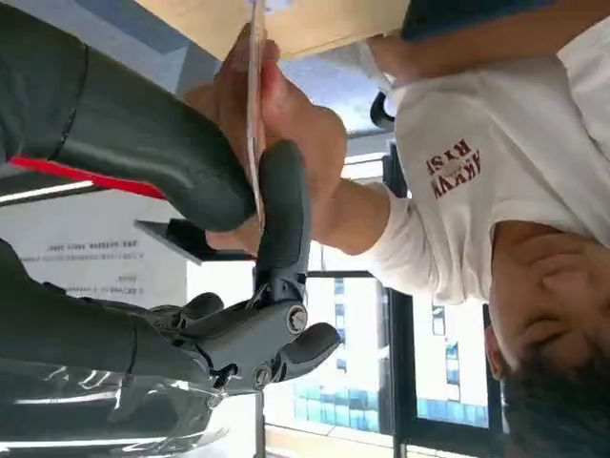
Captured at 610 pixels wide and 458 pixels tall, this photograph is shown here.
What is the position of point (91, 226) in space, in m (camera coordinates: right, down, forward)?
(-2.025, -0.024, 3.721)

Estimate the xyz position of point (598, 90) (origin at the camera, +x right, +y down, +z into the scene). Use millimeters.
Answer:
(278, -133, 418)

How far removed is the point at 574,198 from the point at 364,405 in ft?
11.814

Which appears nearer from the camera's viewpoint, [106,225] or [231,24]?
[231,24]

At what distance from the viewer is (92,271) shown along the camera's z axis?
3665mm

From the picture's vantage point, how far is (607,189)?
17.75 inches

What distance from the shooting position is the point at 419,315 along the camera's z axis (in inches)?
134.01

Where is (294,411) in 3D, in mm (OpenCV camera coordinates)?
(-105, 1770, 3981)

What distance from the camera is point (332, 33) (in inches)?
21.71

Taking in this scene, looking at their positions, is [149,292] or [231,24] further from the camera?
[149,292]

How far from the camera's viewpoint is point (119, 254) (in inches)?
139.12

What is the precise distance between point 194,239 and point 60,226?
3425mm

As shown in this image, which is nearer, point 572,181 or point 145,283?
point 572,181

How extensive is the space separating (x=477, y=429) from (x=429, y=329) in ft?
2.578

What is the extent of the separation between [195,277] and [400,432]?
207.6cm

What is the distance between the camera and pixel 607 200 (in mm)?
454

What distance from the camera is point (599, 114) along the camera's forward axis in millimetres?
428

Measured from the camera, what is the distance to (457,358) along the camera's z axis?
3.284 m

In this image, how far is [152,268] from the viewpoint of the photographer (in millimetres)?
3356

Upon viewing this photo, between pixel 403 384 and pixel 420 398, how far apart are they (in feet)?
0.551

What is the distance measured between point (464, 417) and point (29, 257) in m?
4.357
